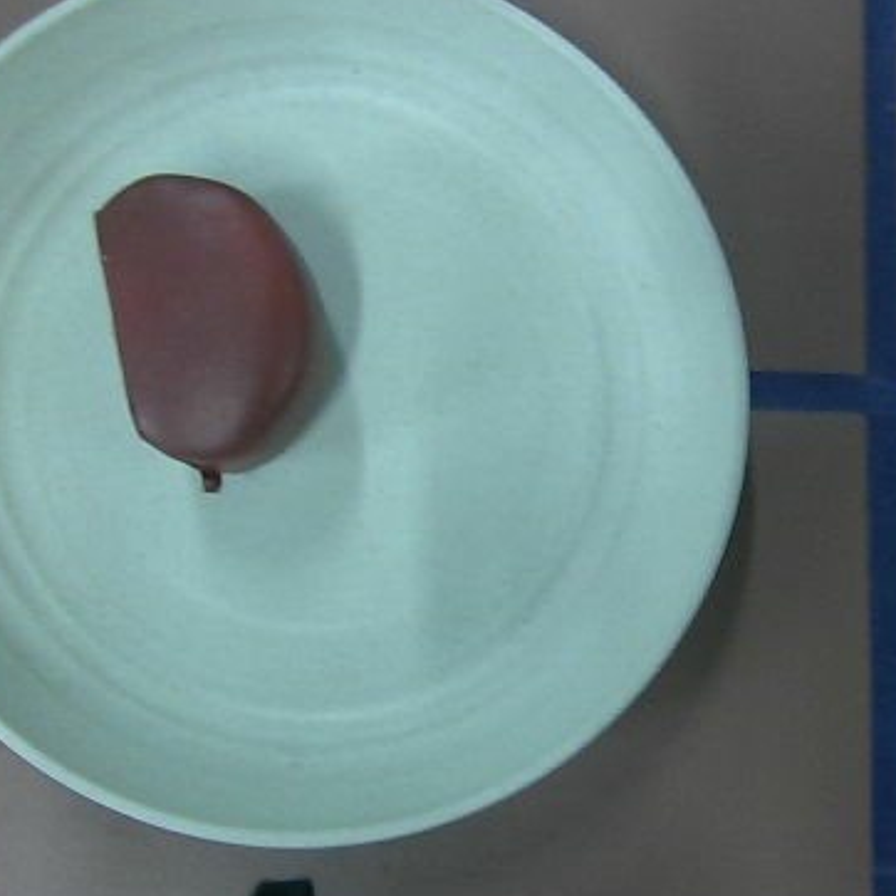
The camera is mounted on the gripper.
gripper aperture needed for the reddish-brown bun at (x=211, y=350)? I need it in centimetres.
about 4.1cm
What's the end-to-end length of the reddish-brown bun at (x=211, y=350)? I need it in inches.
about 2.4in
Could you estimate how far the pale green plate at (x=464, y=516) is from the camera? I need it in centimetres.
about 27.6cm
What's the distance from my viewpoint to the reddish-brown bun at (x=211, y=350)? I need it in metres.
about 0.237m
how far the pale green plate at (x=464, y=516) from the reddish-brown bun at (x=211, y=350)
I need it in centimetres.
about 7.1cm
